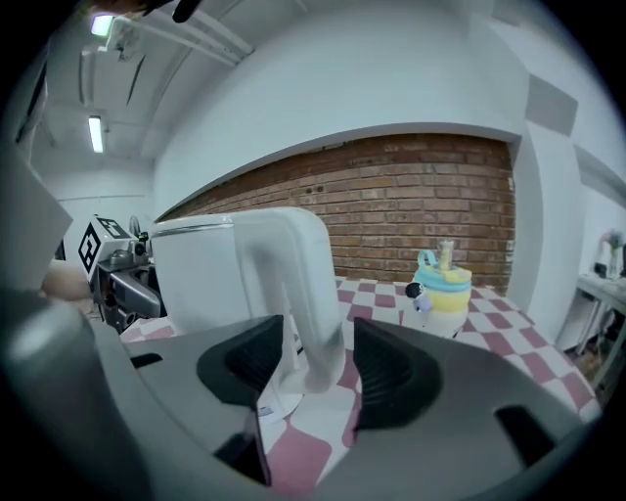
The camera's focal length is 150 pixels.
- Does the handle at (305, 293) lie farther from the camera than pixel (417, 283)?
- no
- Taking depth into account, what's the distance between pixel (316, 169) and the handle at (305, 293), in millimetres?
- Best guess: 828 mm.
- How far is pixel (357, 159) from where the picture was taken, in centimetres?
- Approximately 67.1 cm.
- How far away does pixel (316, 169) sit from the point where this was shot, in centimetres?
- Around 77.5 cm.
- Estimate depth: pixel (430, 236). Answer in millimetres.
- 576 mm, roughly.
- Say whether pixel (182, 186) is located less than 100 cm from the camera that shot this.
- no
